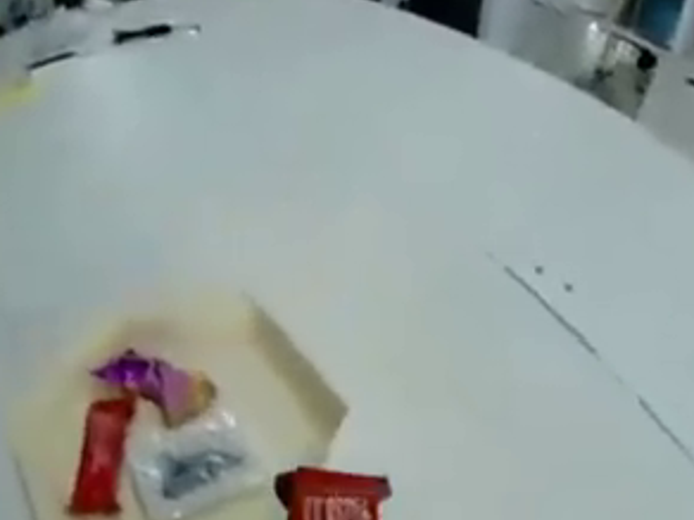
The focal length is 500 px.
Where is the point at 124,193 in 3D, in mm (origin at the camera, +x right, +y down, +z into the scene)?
(-248, -82, 528)

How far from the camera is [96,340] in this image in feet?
1.086

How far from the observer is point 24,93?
81.1 cm

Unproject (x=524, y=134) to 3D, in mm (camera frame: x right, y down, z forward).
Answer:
(266, -199, 721)

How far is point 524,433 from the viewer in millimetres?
328

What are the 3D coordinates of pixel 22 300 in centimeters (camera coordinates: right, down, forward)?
(-29.6, 2.6, 39.3)

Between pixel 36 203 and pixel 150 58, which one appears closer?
pixel 36 203

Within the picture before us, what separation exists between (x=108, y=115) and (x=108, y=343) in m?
0.501

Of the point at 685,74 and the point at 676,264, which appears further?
the point at 685,74

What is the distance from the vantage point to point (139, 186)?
21.22 inches

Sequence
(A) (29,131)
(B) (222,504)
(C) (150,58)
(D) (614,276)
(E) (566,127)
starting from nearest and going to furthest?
(B) (222,504) < (D) (614,276) < (A) (29,131) < (E) (566,127) < (C) (150,58)

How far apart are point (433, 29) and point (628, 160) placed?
685mm

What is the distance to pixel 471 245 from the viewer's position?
490 millimetres

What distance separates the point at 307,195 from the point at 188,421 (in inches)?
11.68

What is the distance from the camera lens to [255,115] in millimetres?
691

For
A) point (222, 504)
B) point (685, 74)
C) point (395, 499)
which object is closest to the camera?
point (222, 504)

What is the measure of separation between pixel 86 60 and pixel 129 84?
259 mm

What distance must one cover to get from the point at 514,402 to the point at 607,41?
3701mm

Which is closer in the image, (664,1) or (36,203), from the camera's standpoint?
(36,203)

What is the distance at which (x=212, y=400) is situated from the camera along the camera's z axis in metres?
0.323

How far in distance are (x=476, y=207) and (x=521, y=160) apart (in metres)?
0.164

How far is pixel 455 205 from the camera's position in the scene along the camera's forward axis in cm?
54.4

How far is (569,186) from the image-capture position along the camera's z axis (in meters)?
0.613
